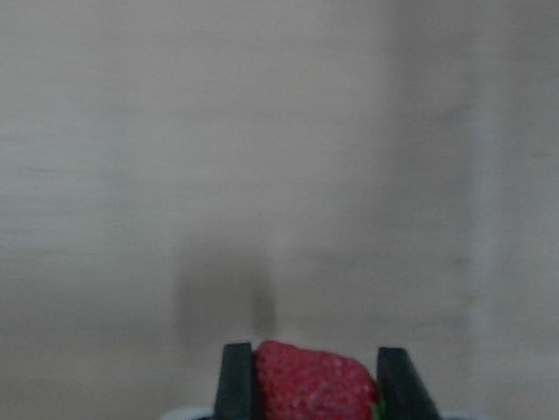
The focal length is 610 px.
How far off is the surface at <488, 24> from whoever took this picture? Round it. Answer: 15 centimetres
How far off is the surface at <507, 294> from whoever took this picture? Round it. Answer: 17 centimetres
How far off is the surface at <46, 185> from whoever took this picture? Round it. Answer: 14 centimetres
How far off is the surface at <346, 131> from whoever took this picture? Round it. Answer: 15 centimetres
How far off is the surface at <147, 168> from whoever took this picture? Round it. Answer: 15 centimetres
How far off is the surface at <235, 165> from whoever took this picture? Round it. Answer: 15 centimetres
